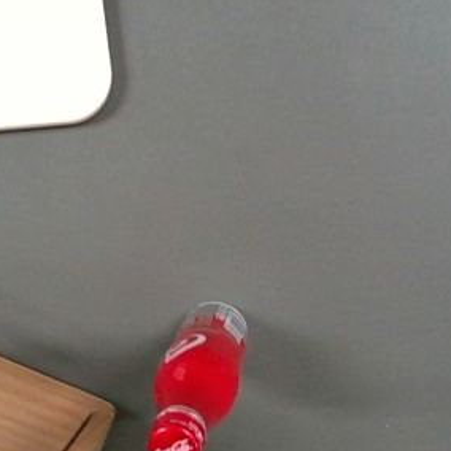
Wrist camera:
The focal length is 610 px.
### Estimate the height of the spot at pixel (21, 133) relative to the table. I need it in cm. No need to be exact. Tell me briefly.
It's 0 cm up.

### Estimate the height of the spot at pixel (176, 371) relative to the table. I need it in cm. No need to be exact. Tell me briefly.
Its height is 13 cm.

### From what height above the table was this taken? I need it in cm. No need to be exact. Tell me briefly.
It's 47 cm up.

